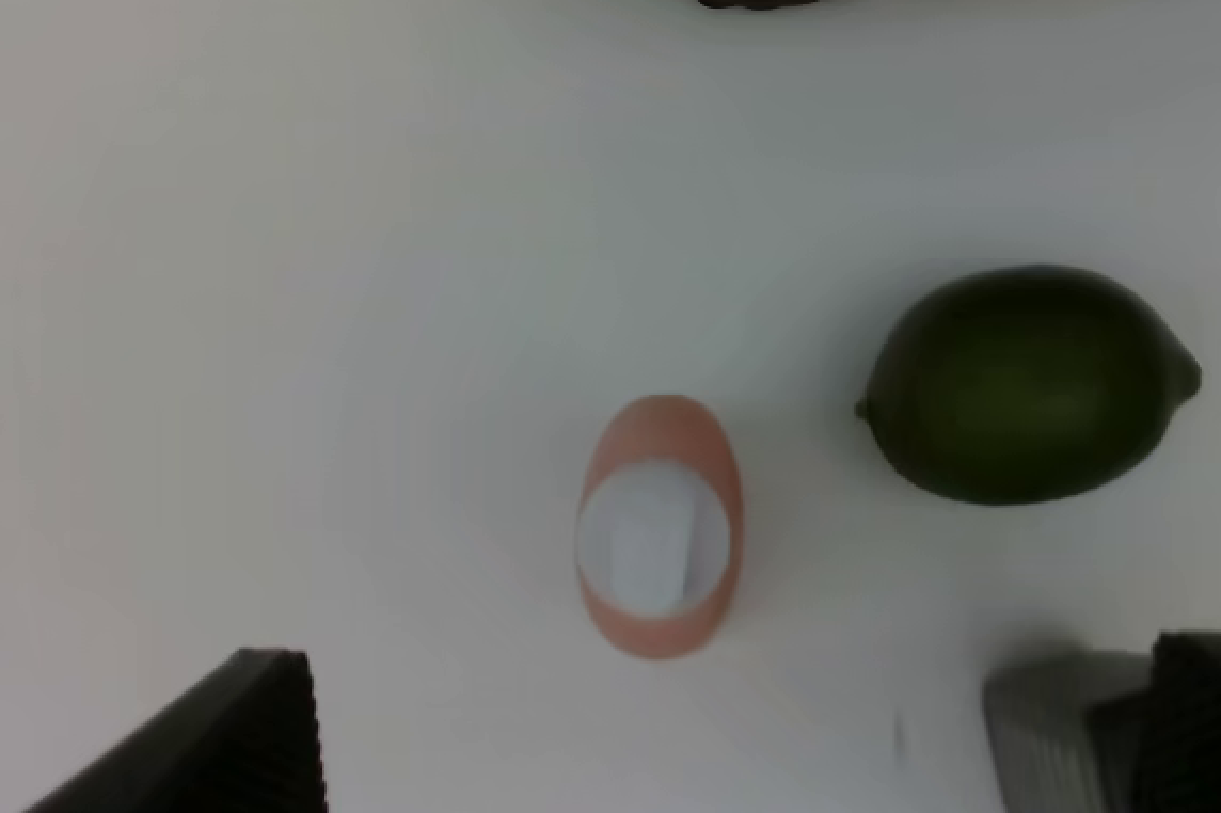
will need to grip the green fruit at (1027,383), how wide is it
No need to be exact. Around 7 centimetres, I'd say.
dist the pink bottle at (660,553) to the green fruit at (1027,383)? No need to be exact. Best guess: 11 centimetres.
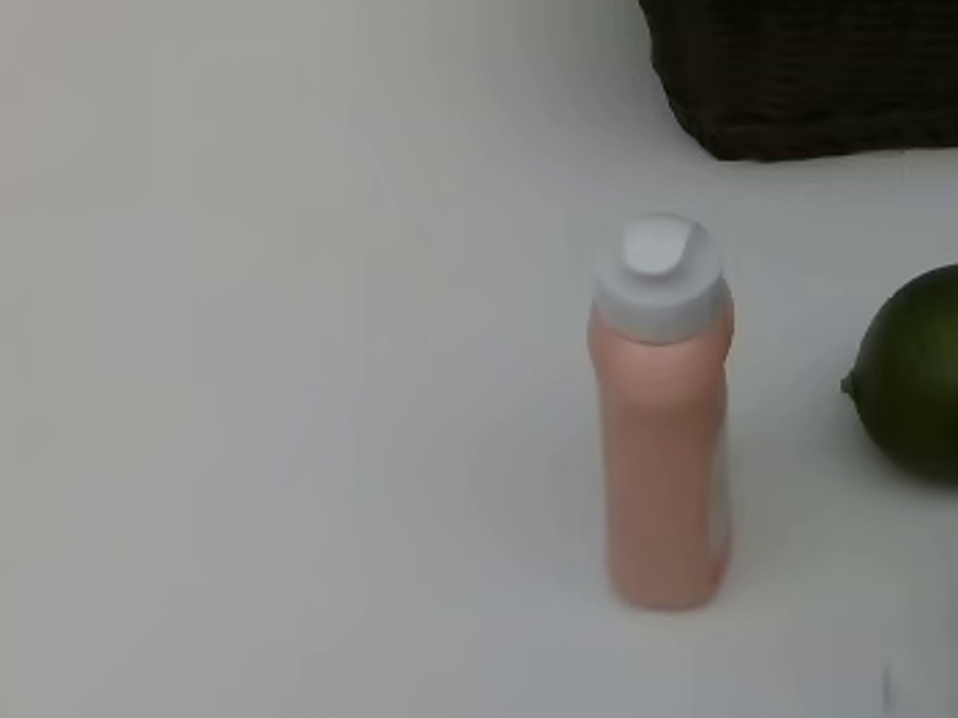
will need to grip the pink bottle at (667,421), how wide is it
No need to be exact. Around 3 centimetres, I'd say.
